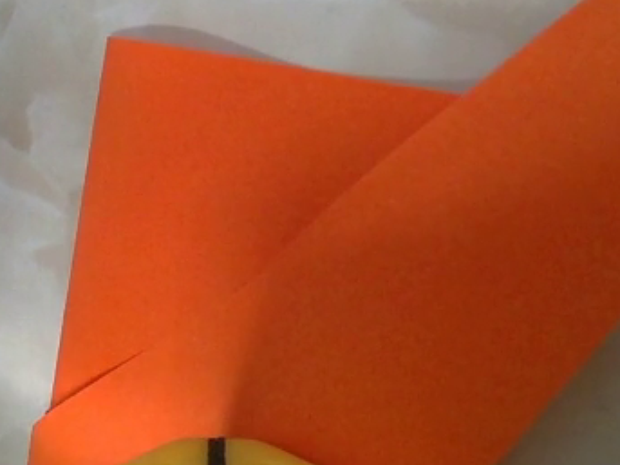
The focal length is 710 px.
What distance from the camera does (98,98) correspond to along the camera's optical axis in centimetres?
10.2

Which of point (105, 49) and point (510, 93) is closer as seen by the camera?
point (510, 93)

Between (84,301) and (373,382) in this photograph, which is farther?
(84,301)

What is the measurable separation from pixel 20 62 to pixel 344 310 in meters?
0.068

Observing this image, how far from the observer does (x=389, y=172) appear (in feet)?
0.266

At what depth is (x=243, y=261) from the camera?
92mm

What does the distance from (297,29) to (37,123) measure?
49mm

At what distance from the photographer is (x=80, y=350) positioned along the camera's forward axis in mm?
108

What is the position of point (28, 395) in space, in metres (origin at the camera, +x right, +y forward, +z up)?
(-0.048, 0.116, -0.028)

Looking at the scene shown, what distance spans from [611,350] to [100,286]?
6.9 cm

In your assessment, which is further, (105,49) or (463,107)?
(105,49)

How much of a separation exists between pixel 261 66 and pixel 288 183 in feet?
0.050

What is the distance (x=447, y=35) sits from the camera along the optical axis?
78mm

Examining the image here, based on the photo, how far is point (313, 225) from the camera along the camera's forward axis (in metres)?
0.086

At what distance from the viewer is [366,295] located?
0.084 m

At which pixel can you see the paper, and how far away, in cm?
(358, 275), 8.4 cm

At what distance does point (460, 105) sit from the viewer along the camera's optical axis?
0.252 feet

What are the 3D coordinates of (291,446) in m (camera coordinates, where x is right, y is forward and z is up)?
(-0.002, 0.090, -0.027)
